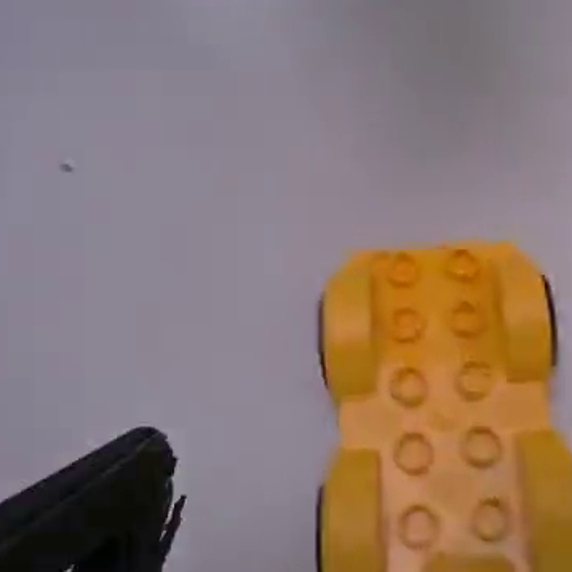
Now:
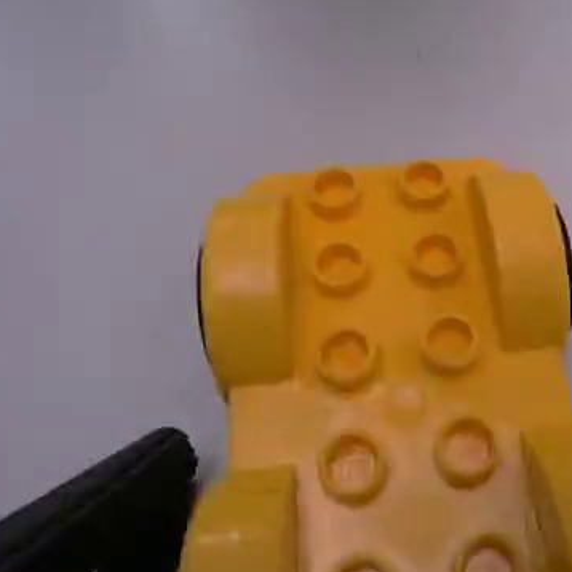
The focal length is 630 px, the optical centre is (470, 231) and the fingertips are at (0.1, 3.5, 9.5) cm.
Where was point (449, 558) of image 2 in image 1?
[470, 510]
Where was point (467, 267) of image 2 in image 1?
[486, 325]
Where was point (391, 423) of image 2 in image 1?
[436, 427]
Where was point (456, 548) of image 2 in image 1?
[474, 504]
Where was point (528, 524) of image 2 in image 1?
[517, 493]
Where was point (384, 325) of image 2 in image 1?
[433, 363]
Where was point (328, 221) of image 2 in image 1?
[398, 290]
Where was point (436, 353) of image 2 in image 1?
[465, 383]
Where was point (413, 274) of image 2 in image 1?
[452, 329]
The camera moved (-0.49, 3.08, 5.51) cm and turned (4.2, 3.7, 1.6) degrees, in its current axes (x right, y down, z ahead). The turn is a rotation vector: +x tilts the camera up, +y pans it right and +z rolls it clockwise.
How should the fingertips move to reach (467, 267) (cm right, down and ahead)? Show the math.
In image 1: (486, 325)
Lens distortion: small
Corrected for the turn = (486, 325) rotated by (-4.2, -3.7, -1.6) degrees = (449, 373)
Parallax in y = 373 - 267 = 106 px
Pixels from centre = 373 - 231 = 142 px
Depth = (focal length * move down - pixels from centre * move ahead) / parallax = (630 * 3.08 - 142 * 5.51) / 106 = (1940.4 - 782.42) / 106 = 1157.98 / 106 = 10.9 cm
Right of the camera = (x - centre x) * depth / focal length = (467 - 470) * 10.9 / 630 = -0.1 cm
Down from the camera = (y - centre y) * depth / focal length = (267 - 231) * 10.9 / 630 = 0.6 cm
From the fingertips = (right, down, depth) - fingertips = (-0.1, 0.6, 10.9) - (0.1, 3.5, 9.5) = (-0.2, -2.9, 1.4) cm
Would the fingertips close on that exact spot? no
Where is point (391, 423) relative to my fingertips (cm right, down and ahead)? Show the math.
In image 1: (436, 427)
Lens distortion: small
Corrected for the turn = (436, 427) rotated by (-4.2, -3.7, -1.6) degrees = (400, 482)
Parallax in y = 482 - 423 = 59 px
Pixels from centre = 482 - 231 = 251 px
Depth = (focal length * move down - pixels from centre * move ahead) / parallax = (630 * 3.08 - 251 * 5.51) / 59 = (1940.4 - 1383.01) / 59 = 557.39 / 59 = 9.4 cm
Right of the camera = (x - centre x) * depth / focal length = (391 - 470) * 9.4 / 630 = -1.2 cm
Down from the camera = (y - centre y) * depth / focal length = (423 - 231) * 9.4 / 630 = 2.9 cm
From the fingertips = (right, down, depth) - fingertips = (-1.2, 2.9, 9.4) - (0.1, 3.5, 9.5) = (-1.3, -0.6, -0.1) cm
Would the fingertips close on that exact spot? yes
